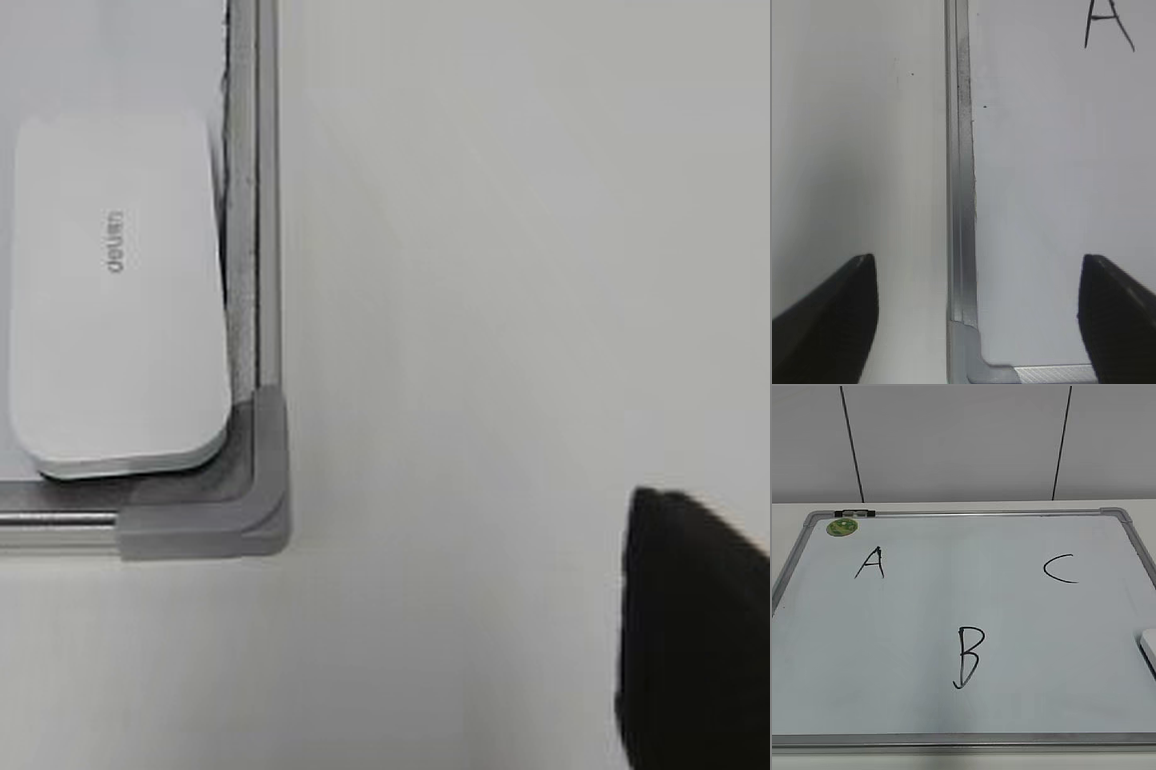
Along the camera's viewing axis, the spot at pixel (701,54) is 46 cm out.
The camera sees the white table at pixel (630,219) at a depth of 42 cm.
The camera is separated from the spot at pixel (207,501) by 34 cm.
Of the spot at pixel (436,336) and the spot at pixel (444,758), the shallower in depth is the spot at pixel (444,758).
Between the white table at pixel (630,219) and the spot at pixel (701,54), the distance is 9 cm.
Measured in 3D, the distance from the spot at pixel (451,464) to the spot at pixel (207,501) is 7 cm.
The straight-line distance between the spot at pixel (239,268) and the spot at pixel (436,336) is 7 cm.
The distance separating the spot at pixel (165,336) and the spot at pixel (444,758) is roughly 14 cm.
